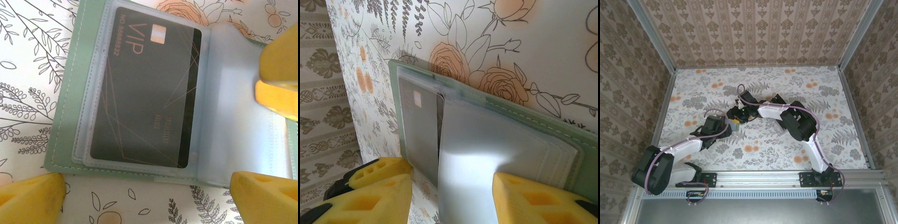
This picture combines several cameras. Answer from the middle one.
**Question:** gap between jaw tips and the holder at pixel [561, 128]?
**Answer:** 0.056 m.

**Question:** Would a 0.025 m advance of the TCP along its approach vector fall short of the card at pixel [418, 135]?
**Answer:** Yes.

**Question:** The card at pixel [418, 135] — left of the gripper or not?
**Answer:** Yes.

